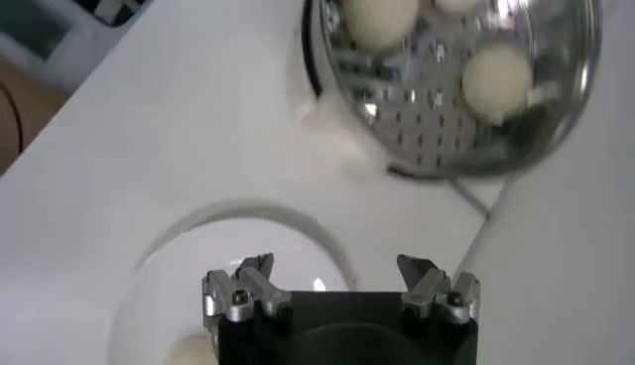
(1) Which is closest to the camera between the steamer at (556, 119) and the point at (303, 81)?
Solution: The steamer at (556, 119)
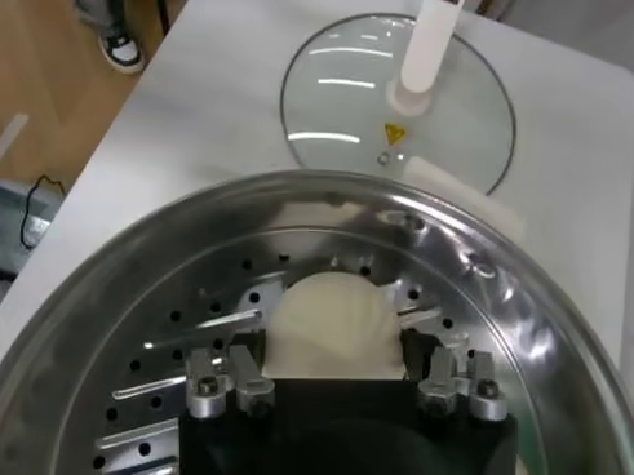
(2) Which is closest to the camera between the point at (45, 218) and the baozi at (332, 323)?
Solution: The baozi at (332, 323)
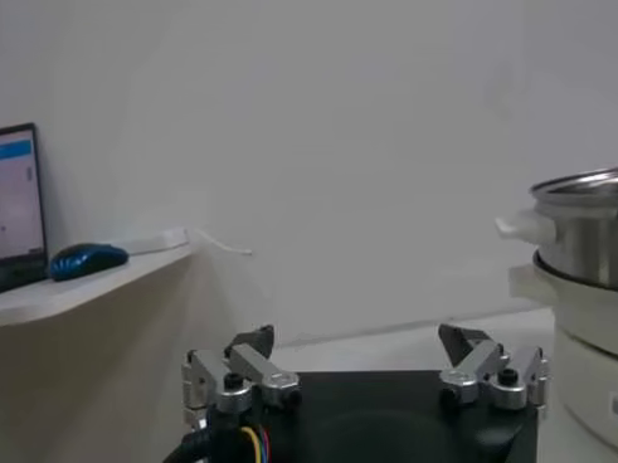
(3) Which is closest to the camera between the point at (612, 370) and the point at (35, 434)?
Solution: The point at (612, 370)
